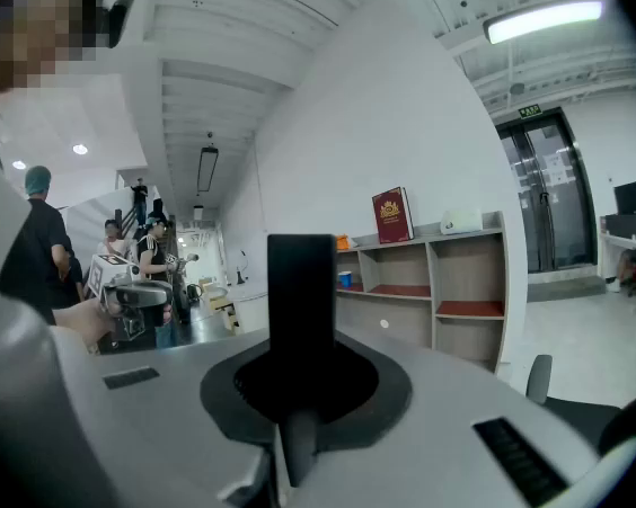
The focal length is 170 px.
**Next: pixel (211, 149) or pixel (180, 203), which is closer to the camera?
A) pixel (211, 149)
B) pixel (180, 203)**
A)

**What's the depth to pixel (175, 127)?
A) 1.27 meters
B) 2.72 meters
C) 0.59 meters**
A)

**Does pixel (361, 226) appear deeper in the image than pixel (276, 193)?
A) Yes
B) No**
B)

